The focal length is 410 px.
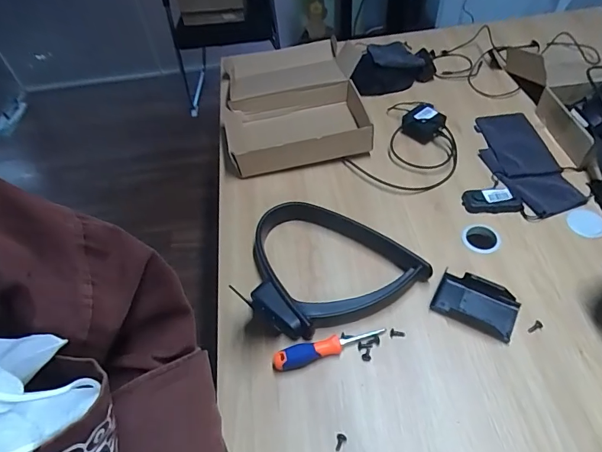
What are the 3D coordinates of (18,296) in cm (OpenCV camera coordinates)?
(-16.0, 4.0, 23.4)

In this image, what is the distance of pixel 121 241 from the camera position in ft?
1.065

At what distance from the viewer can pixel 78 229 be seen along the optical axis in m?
0.290

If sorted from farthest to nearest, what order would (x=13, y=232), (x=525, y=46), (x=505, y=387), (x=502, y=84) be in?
1. (x=525, y=46)
2. (x=502, y=84)
3. (x=505, y=387)
4. (x=13, y=232)

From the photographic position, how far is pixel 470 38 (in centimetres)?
125.5

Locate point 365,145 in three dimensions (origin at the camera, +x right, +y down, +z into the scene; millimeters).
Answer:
(144, -181, 928)

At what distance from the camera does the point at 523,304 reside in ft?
2.269

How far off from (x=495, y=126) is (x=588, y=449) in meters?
0.705

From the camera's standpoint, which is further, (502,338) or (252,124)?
(252,124)

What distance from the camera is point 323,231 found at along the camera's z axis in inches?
32.49

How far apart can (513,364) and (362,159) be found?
0.521 meters

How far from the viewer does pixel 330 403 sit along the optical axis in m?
0.620

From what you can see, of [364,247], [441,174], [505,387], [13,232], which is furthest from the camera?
[441,174]

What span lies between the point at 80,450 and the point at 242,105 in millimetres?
947

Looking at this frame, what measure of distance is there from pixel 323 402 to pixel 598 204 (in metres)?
0.662

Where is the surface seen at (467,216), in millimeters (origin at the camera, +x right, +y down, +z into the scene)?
(333, -18, 828)

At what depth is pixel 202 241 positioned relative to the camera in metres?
1.816

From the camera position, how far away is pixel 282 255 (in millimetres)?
833

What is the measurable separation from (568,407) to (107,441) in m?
0.616

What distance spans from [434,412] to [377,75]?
835mm

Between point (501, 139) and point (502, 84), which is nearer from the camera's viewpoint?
point (501, 139)

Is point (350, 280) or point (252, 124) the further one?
point (252, 124)

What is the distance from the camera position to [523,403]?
0.602m
